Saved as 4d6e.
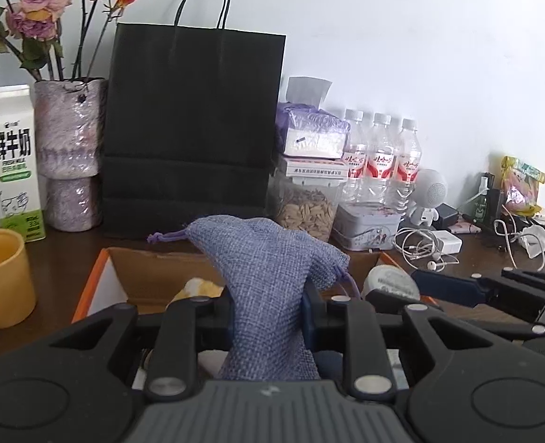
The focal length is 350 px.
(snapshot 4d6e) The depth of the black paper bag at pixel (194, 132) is 48.7 cm.
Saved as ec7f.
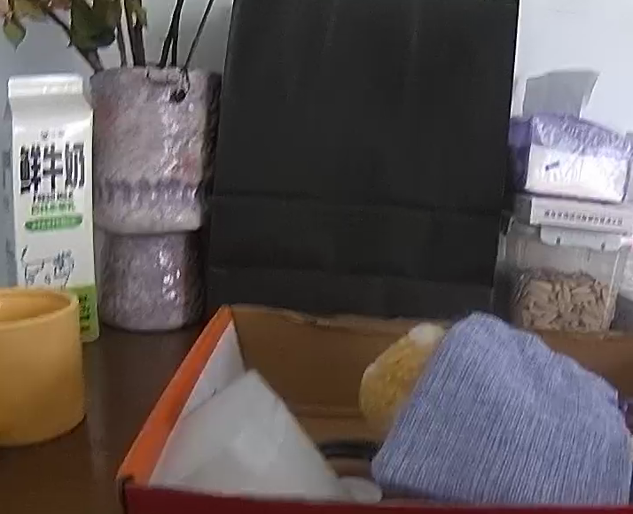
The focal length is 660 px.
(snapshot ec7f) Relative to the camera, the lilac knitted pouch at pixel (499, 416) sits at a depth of 24.9 cm.
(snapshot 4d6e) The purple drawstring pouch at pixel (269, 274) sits 12.7 cm from the camera.
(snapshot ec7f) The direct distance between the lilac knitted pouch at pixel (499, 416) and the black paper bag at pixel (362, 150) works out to 35.7 cm.
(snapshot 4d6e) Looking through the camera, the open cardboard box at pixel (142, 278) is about 36.6 cm away.
